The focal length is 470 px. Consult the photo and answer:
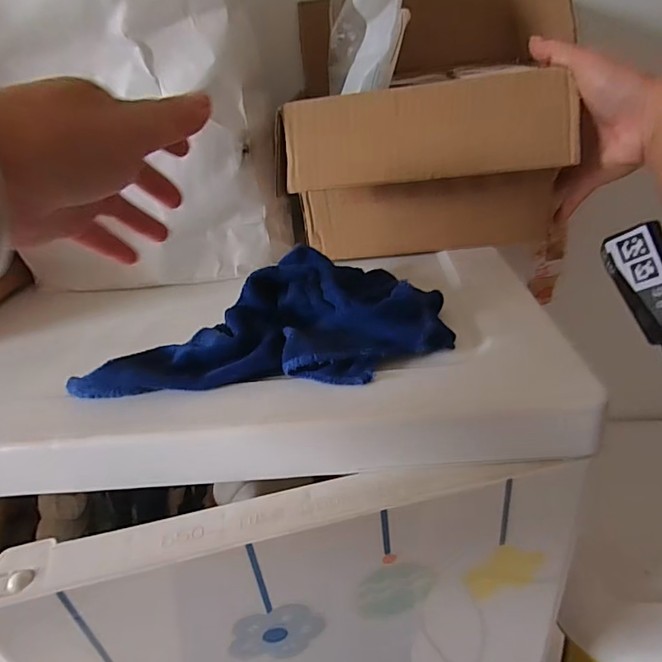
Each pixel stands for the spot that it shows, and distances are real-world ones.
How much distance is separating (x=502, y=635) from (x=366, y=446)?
0.471 metres

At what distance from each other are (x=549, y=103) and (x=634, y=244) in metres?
0.131

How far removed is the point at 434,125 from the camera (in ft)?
1.179

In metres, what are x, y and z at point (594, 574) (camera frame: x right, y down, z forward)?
(0.298, 0.274, 0.517)

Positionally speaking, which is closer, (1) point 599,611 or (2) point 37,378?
(2) point 37,378

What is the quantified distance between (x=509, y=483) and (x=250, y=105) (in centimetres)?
35.1

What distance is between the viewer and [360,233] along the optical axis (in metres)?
0.442

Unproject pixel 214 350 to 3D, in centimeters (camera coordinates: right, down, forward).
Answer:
(-7.3, 1.3, 29.9)

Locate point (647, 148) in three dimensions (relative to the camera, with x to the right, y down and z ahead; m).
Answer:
(0.216, -0.125, 0.318)

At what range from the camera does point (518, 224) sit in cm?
42.1

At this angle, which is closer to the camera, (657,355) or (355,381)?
(355,381)

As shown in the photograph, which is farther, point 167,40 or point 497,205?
point 497,205

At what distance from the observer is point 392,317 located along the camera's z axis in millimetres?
298

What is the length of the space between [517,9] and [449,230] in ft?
0.693

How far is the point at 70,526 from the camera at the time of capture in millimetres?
388

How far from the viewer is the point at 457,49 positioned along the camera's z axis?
0.473m

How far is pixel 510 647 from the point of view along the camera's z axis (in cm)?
55.9

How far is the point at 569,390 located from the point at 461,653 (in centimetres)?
50.6

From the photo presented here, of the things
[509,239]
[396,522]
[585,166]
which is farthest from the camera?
[509,239]

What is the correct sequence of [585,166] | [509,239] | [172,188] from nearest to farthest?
[172,188], [585,166], [509,239]

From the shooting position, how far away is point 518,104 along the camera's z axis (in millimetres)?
349

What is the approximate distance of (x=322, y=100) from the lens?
1.238 feet

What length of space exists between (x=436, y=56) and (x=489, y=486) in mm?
435
